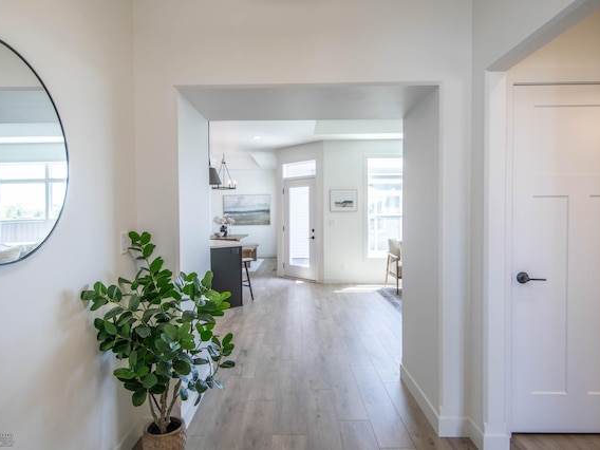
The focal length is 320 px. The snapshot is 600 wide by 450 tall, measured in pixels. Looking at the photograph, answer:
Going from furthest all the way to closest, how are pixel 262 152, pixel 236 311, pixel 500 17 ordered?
pixel 262 152 > pixel 236 311 > pixel 500 17

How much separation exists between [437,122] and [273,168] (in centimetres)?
781

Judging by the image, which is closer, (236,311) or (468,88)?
(468,88)

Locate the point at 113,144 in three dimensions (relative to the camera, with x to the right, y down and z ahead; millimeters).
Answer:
(-1014, -439, 1708)

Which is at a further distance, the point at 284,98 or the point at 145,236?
the point at 284,98

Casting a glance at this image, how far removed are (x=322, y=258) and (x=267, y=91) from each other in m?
4.51

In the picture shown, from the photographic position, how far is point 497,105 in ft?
5.90

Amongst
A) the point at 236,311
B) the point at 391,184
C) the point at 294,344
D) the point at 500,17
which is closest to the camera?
the point at 500,17

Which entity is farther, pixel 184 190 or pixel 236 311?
pixel 236 311

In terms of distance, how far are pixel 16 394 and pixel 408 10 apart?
104 inches

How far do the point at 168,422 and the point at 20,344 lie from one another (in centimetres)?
83

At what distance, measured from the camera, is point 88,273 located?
1489 millimetres

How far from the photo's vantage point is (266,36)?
6.37 feet

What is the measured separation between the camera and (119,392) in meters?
1.75

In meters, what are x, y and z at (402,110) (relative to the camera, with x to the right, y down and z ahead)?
(0.78, -0.87, 2.47)

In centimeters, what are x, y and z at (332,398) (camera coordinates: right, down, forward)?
(23, 127, 236)

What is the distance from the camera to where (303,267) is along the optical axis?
657cm

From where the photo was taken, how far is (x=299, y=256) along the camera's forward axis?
6687mm

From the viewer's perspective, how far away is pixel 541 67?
74.4 inches

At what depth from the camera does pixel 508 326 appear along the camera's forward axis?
6.36 feet

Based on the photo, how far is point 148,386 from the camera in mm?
1360

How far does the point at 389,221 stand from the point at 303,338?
3566 millimetres

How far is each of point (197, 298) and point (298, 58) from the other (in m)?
1.51
